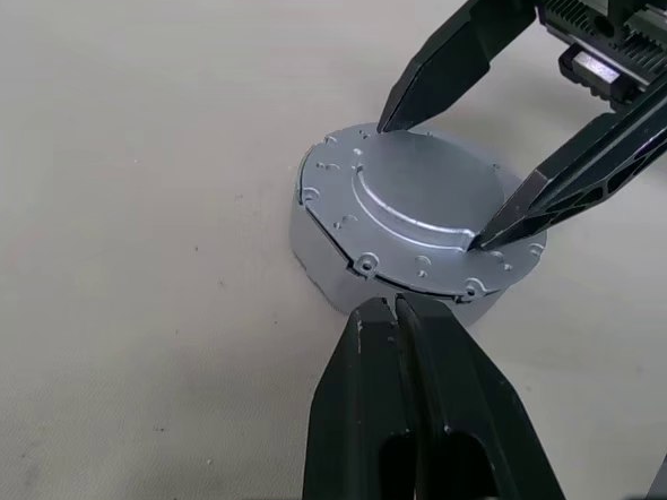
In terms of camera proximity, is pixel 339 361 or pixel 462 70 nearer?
pixel 339 361

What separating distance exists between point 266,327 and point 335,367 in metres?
0.092

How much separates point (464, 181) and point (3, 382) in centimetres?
16.4

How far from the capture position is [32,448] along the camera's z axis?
12.2 cm

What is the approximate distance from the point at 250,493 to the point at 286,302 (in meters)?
0.066

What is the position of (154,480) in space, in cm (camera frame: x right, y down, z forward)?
(-5.0, 6.5, 12.4)

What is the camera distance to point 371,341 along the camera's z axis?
0.242 ft

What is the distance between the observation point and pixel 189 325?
0.154 m

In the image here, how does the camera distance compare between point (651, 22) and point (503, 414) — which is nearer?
point (503, 414)

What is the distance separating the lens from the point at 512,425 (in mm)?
61

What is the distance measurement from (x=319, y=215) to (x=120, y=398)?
0.084m

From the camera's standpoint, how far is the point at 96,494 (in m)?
0.119

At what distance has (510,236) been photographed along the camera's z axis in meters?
0.149

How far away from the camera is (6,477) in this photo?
117 mm

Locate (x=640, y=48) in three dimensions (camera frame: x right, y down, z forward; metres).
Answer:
(0.095, -0.063, 0.137)

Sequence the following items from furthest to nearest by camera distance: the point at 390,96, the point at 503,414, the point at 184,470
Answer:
the point at 390,96 > the point at 184,470 > the point at 503,414

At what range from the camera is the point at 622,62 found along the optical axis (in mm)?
140

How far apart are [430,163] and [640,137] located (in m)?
0.071

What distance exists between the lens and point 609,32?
0.145m

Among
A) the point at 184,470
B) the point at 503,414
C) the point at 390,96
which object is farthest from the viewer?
the point at 390,96

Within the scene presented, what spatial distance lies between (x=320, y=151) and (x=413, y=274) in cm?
6.2

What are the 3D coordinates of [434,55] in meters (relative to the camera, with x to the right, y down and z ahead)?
(0.037, -0.072, 0.165)

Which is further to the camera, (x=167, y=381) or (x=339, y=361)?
(x=167, y=381)
